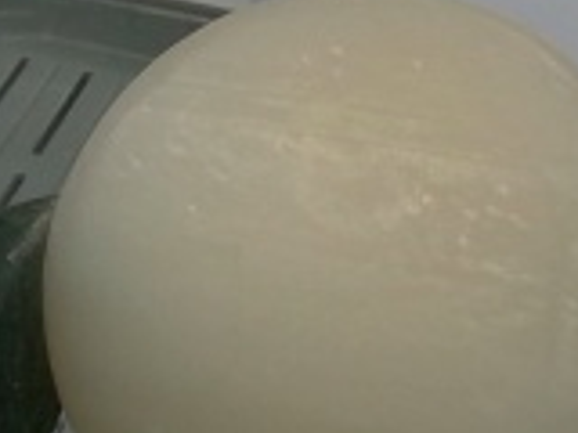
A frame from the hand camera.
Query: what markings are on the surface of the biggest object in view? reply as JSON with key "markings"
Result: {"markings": "small pale specks and faint streaks"}
Query: Estimate, in the real 3D scene, the distance from the point @ (359, 297) to the spot at (366, 330).
Result: 0.3 cm
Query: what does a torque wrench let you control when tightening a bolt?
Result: How much torque is applied
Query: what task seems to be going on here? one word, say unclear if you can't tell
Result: Unclear
Query: From where the camera sits, does the spot at (366, 330) lie nearer than the spot at (95, 27)? (yes/no)
Result: yes
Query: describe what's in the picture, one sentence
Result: A close-up, slightly blurry view of a large round cream-coloured object with pale specks, with a dark grey slotted surface behind it at the upper left and something dark at the left edge.
